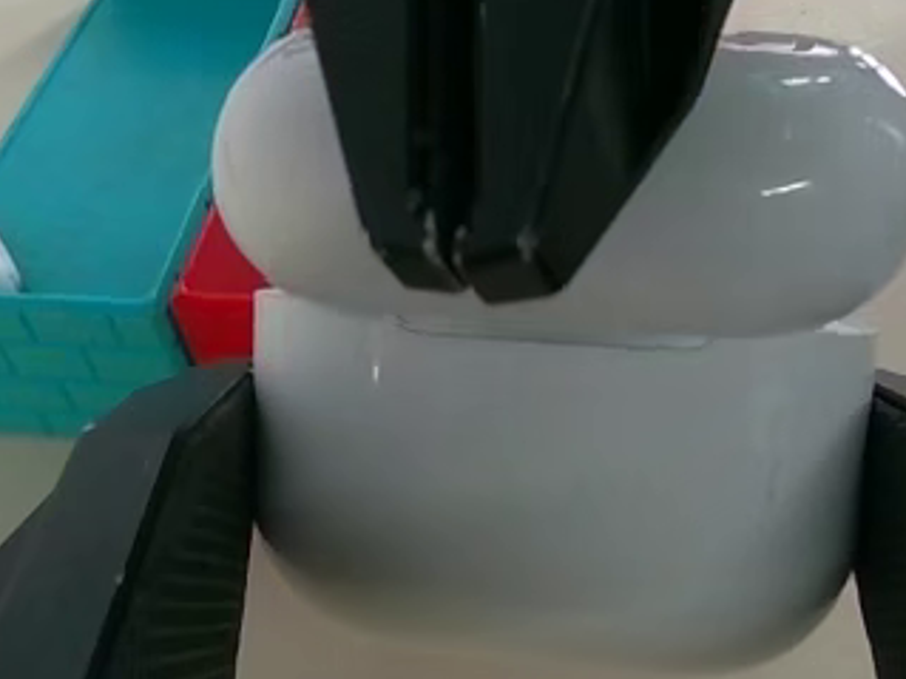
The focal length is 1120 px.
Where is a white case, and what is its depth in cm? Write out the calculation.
Location: (560, 498)
Edge pixels: (254, 350), (873, 350)
Span in pixels = 873 - 254 = 619 px
Physical span ~ 5.0 cm
Distance from the camera = focal length * physical span / span in pixels = 1120 * 5.0 / 619 = 9.0 cm
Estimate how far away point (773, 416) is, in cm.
8.4
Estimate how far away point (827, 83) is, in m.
0.081
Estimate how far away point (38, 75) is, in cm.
36.2
